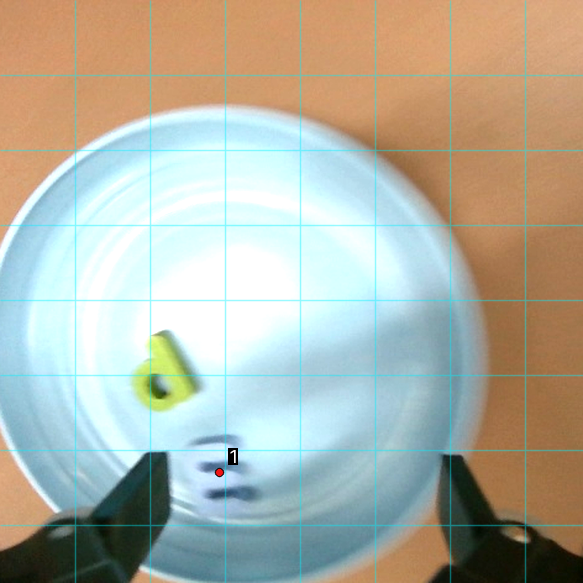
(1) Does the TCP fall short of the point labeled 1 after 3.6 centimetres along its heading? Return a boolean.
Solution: true
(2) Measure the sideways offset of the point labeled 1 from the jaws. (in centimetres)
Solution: left: 4.2 centimetres
